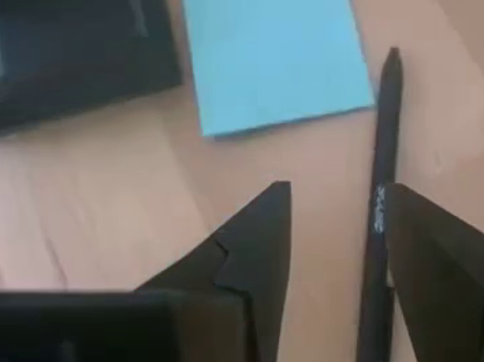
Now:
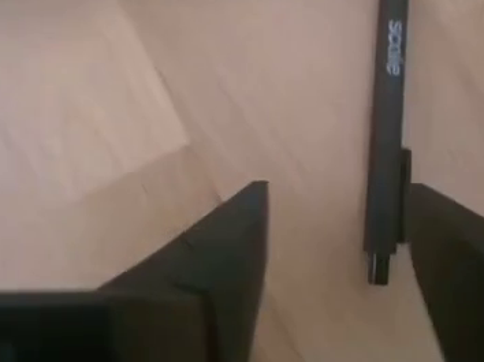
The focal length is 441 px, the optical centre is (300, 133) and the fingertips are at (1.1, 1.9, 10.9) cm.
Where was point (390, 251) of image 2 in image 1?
out of view
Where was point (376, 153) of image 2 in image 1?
[366, 291]
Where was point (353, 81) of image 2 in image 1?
[350, 230]
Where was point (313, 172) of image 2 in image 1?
[317, 299]
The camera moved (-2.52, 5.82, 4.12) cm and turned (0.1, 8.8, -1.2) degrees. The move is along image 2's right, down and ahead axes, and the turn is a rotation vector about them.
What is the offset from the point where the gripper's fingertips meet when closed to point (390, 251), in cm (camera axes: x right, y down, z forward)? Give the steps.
In image 1: out of view, so can't triangulate
Depth by eye: about 13.0 cm
Right of the camera = (x - centre x) * depth / focal length = (390 - 300) * 13.0 / 441 = 2.7 cm
Down from the camera = (y - centre y) * depth / focal length = (251 - 133) * 13.0 / 441 = 3.5 cm
Offset = (right, down, depth) - fingertips = (2.7, 3.5, 13.0) - (1.1, 1.9, 10.9) = (1.6, 1.6, 2.1) cm
Between the fingers? no
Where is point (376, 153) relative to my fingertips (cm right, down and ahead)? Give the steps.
In image 1: (366, 291)
Lens distortion: small
Without the rotation = (366, 291) rotated by (-0.1, -8.8, 1.2) degrees = (295, 291)
Shift in y = 291 - 153 = 138 px
Pixels from centre = 291 - 133 = 158 px
Depth = (focal length * move down - pixels from centre * move ahead) / shift = (441 * 5.82 - 158 * 4.12) / 138 = (2566.62 - 650.96) / 138 = 1915.66 / 138 = 13.9 cm
Right of the camera = (x - centre x) * depth / focal length = (376 - 300) * 13.9 / 441 = 2.4 cm
Down from the camera = (y - centre y) * depth / focal length = (153 - 133) * 13.9 / 441 = 0.6 cm
Offset = (right, down, depth) - fingertips = (2.4, 0.6, 13.9) - (1.1, 1.9, 10.9) = (1.3, -1.3, 3.0) cm
Between the fingers? no
